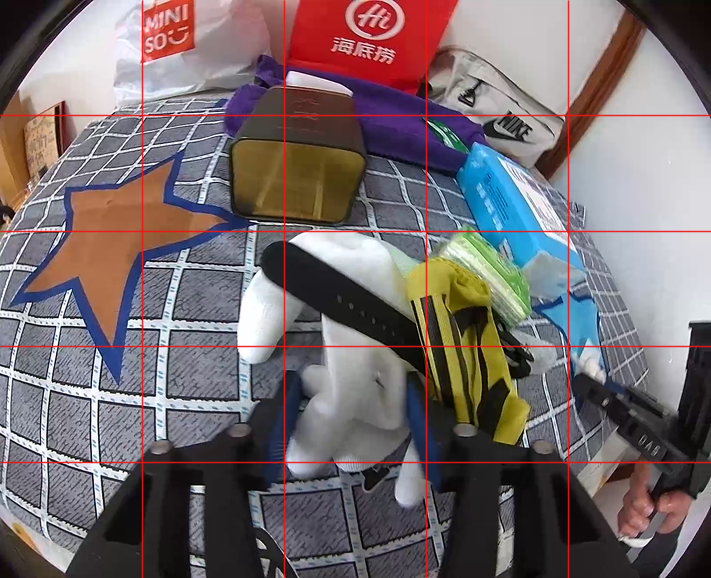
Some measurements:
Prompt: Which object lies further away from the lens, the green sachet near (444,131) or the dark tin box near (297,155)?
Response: The green sachet is further.

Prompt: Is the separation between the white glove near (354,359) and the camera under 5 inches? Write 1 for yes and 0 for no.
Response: 1

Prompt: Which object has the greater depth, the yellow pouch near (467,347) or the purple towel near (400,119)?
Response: The purple towel is the farther one.

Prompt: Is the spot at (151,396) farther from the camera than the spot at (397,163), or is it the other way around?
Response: Probably the spot at (397,163).

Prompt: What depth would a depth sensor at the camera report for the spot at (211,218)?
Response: Roughly 6.2 inches from the viewpoint.

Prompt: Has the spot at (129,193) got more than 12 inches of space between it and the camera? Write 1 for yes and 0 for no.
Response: 0

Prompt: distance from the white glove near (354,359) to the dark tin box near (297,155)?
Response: About 4.4 inches apart.

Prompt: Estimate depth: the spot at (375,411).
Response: Approximately 3.9 inches.

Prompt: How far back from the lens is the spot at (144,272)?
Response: Approximately 4.9 inches.

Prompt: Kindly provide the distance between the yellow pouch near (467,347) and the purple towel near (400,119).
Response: I get 14.6 inches.

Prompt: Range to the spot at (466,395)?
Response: The camera is 3.8 inches from the spot at (466,395).

